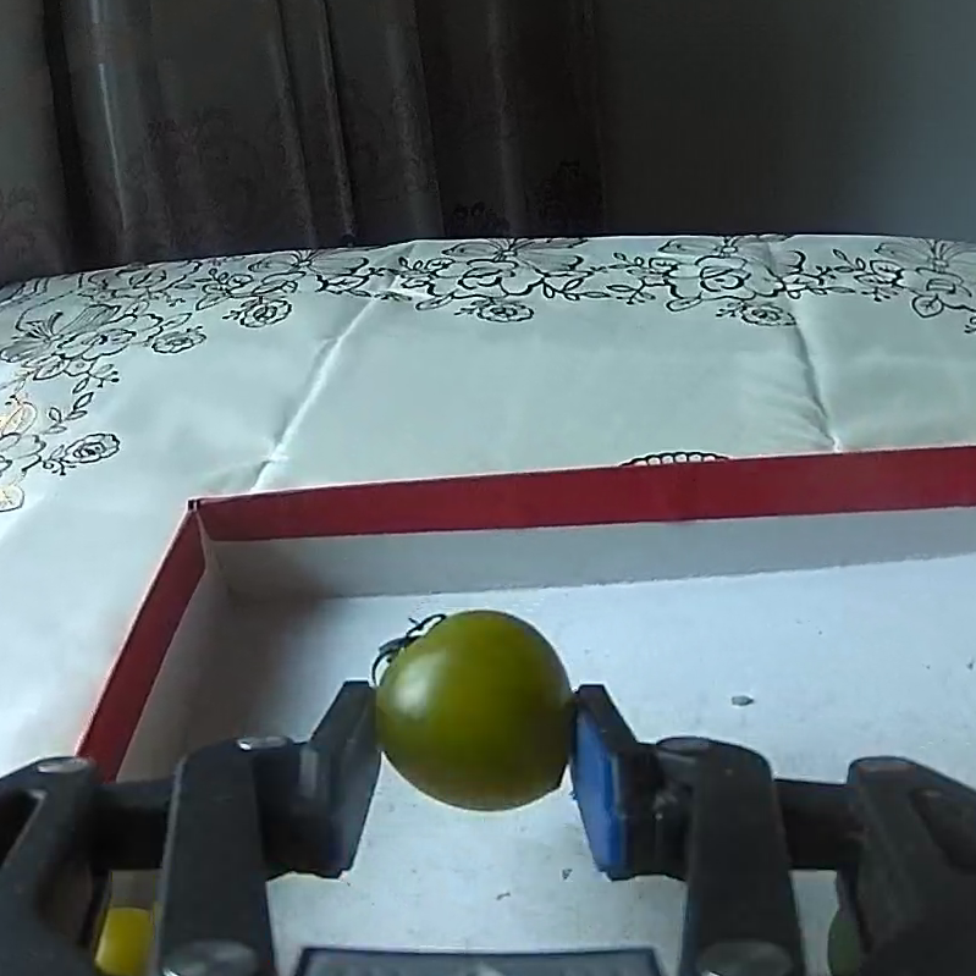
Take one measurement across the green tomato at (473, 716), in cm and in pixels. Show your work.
Real size ~ 3.3 cm
Opposite edges: (473, 610), (473, 811)
Apparent size = 811 - 610 = 201 px
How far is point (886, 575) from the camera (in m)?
0.234
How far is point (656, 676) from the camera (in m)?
0.216
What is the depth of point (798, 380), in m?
0.338
